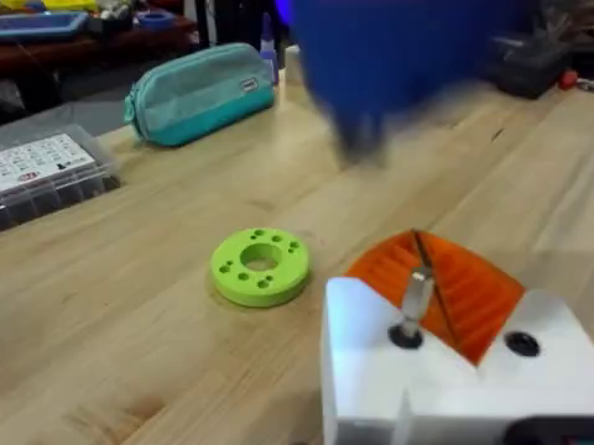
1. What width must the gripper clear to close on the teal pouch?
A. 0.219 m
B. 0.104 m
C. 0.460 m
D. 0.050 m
B.
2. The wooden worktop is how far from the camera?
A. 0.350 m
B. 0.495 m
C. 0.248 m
A.
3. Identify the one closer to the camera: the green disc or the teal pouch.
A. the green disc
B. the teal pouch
A.
